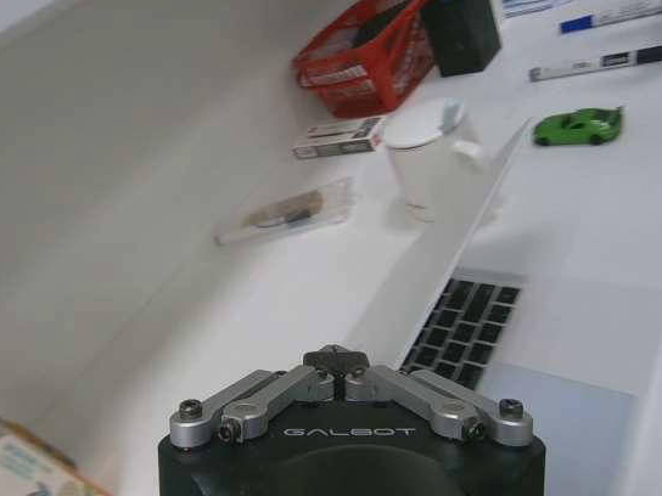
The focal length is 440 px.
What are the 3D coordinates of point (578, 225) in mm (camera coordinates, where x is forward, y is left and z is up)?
(395, -214, 20)

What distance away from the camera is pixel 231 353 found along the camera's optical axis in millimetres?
465

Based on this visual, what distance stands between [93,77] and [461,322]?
0.51m

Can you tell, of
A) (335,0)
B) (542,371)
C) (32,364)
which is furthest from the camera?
(335,0)

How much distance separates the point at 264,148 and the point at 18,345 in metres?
0.45

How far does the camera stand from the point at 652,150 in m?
0.43

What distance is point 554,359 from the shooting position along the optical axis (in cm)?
30.9

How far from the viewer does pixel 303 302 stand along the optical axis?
18.70 inches

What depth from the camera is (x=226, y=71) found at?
2.164 ft

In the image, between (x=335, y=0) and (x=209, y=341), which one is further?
(x=335, y=0)

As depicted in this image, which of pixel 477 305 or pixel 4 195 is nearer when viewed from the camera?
pixel 477 305

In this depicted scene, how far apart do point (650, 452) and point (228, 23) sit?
0.69 meters

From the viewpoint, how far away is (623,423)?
0.27m

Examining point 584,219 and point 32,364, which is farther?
point 32,364

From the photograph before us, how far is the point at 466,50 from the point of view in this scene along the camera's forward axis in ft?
2.32

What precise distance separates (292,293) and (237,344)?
0.08 meters

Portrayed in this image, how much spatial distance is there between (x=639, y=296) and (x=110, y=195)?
0.56 metres

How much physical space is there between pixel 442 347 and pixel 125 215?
1.432 feet

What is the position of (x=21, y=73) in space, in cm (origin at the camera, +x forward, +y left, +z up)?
(46.4, 35.1, 19.8)

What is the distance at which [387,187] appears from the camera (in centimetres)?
57.5

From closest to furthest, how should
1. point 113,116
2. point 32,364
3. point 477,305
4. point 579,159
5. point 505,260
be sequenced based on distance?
point 477,305 < point 505,260 < point 579,159 < point 32,364 < point 113,116

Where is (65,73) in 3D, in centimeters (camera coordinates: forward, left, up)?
(49.5, 31.8, 20.9)

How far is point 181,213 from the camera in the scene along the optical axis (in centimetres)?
62.5
